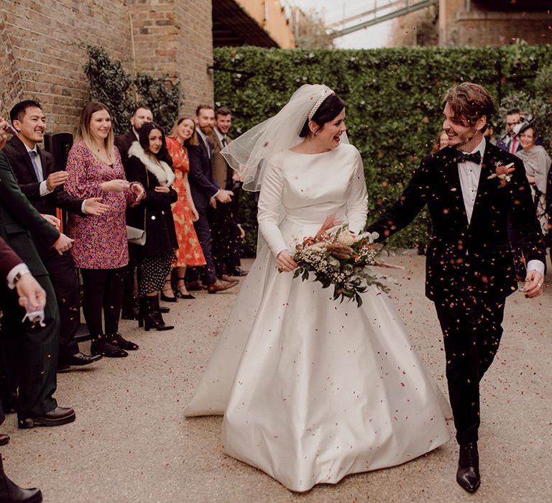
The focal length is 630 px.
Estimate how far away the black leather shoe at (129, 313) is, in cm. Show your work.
Opposite edges: (121, 314), (138, 314)
Real size parallel to the image plane ≈ 18.6 cm
Size in pixels = 138 - 121 = 17 px
Distance from the camera = focal length * real size / size in pixels = 630 * 18.6 / 17 = 689.3 cm
